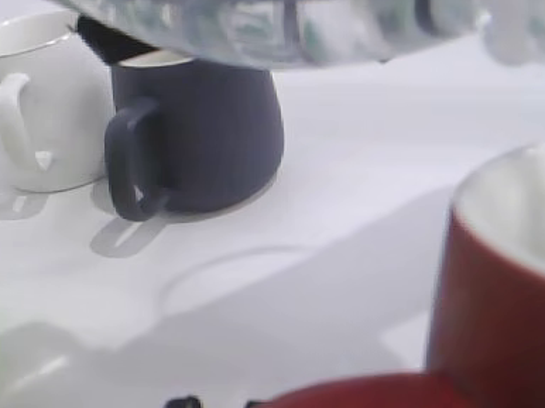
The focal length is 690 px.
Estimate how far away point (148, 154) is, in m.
0.334
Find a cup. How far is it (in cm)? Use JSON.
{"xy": [194, 141], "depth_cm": 34.1}
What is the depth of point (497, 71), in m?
0.444
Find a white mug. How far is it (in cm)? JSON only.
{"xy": [40, 82], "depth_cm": 37.9}
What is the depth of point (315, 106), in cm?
45.2
